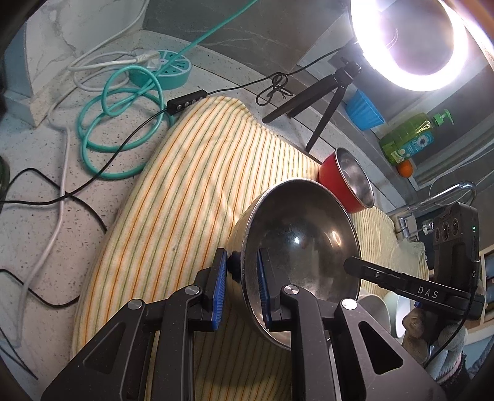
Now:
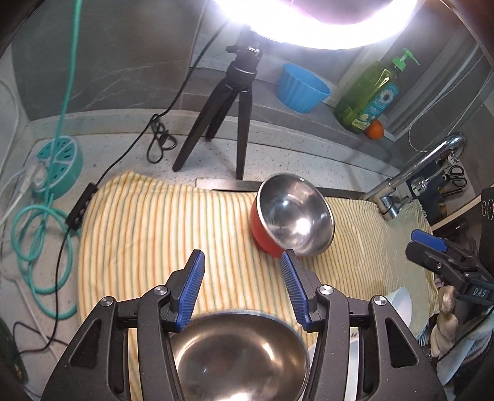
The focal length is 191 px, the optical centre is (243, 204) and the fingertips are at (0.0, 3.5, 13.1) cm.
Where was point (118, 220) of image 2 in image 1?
[223, 121]
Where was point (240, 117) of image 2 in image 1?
[331, 105]
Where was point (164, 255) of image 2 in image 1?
[255, 161]
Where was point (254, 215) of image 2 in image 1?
[329, 164]
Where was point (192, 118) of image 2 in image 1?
[285, 95]
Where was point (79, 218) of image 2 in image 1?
[182, 106]
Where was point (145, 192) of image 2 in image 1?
[247, 118]
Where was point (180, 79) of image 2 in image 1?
[293, 64]
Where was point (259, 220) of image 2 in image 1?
[335, 165]
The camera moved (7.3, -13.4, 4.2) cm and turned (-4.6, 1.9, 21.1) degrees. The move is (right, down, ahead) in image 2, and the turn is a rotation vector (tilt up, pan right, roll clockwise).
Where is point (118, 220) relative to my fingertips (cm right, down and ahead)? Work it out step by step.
Same point in image 1: (223, 121)
Lens distortion: too large to triangulate
Depth by eye ≈ 19.2 cm
Right of the camera ≈ -15.0 cm
Down from the camera ≈ 1.9 cm
Offset = (right, down, depth) - fingertips = (-15.0, 1.9, 19.2) - (0.0, 3.5, 13.1) = (-15.0, -1.6, 6.1) cm
Between the fingers? no
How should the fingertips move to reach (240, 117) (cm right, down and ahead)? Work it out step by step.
Same point in image 1: (331, 105)
Lens distortion: too large to triangulate
Depth by eye ≈ 22.1 cm
Right of the camera ≈ -0.4 cm
Down from the camera ≈ -10.9 cm
Offset = (right, down, depth) - fingertips = (-0.4, -10.9, 22.1) - (0.0, 3.5, 13.1) = (-0.4, -14.4, 9.0) cm
Between the fingers? no
